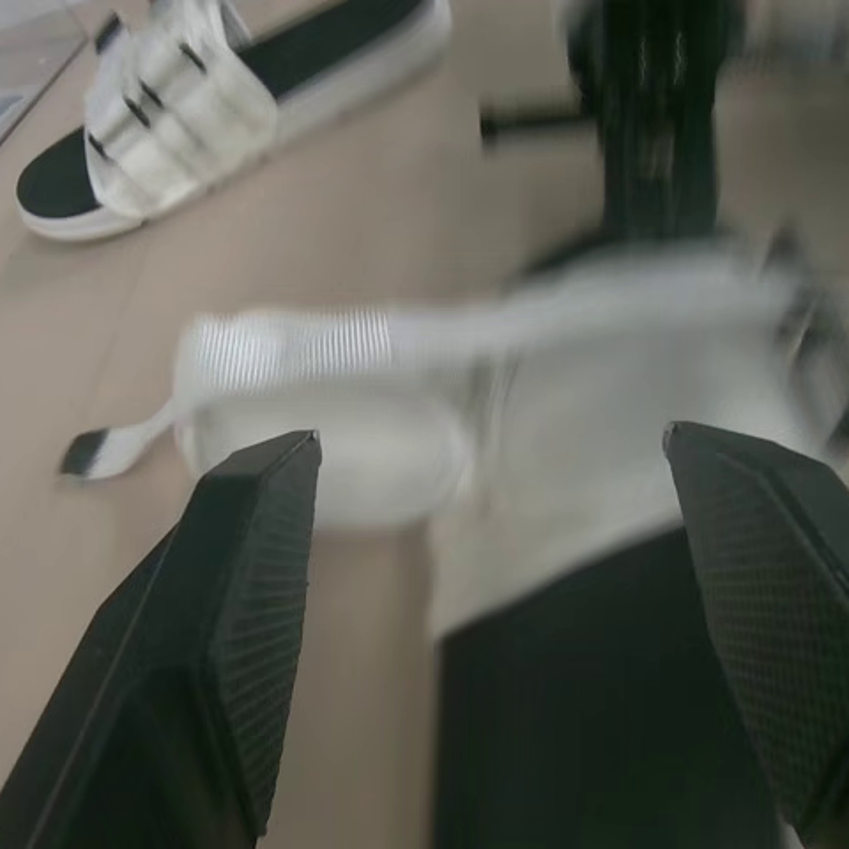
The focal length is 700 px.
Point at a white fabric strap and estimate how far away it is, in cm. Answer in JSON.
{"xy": [179, 115], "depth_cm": 34.4}
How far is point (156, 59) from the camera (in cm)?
34.1
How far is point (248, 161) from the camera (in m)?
0.367
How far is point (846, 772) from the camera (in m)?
0.061
